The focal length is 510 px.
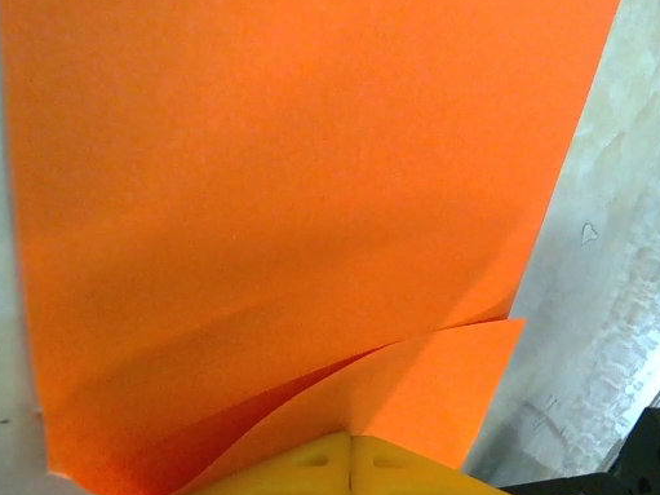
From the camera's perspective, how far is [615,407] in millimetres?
303

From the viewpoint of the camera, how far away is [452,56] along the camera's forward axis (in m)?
0.08

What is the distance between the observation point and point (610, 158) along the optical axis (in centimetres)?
14.6

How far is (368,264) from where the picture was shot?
3.12 inches

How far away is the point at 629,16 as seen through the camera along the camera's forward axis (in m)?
0.12

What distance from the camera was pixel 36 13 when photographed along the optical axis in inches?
1.61

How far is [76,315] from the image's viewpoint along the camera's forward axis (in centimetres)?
5.0

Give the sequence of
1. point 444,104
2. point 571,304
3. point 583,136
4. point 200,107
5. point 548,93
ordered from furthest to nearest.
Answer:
point 571,304 → point 583,136 → point 548,93 → point 444,104 → point 200,107

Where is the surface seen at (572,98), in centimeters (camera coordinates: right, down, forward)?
(5.2, -3.2, 10.9)

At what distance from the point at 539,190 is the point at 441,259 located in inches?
1.40

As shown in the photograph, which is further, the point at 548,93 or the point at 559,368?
the point at 559,368

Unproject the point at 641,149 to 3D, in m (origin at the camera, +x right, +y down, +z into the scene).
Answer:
(0.103, -0.032, 0.165)

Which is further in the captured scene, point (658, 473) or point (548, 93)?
point (658, 473)

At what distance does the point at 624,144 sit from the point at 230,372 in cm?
13.9

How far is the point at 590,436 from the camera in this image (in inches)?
10.86

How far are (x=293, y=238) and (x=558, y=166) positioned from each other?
76 mm

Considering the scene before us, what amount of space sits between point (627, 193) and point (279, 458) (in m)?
0.15
